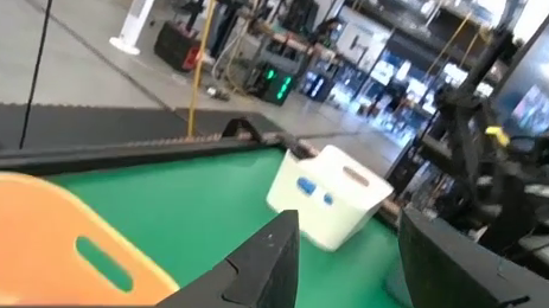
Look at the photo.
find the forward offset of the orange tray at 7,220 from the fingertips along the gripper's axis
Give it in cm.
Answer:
9.5 centimeters.
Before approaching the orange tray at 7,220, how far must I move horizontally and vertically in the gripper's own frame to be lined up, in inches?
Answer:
Left: 7.2 inches, down: 1.9 inches.
